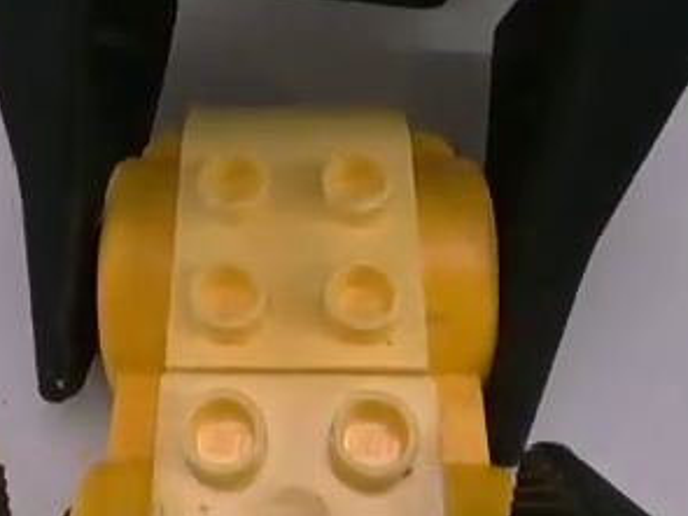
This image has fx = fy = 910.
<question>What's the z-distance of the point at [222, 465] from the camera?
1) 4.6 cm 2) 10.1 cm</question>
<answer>2</answer>
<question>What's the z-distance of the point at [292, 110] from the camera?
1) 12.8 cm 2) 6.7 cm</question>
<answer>1</answer>
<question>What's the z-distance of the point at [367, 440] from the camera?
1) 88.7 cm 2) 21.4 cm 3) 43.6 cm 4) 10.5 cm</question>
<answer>4</answer>
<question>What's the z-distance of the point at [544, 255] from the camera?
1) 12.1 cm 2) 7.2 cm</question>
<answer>1</answer>
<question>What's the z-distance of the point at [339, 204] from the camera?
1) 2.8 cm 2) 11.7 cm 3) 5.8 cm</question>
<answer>2</answer>
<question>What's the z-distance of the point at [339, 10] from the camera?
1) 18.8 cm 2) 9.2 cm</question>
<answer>1</answer>
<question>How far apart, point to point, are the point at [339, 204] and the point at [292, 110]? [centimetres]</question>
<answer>1.9 cm</answer>
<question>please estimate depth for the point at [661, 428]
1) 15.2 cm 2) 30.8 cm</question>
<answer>1</answer>
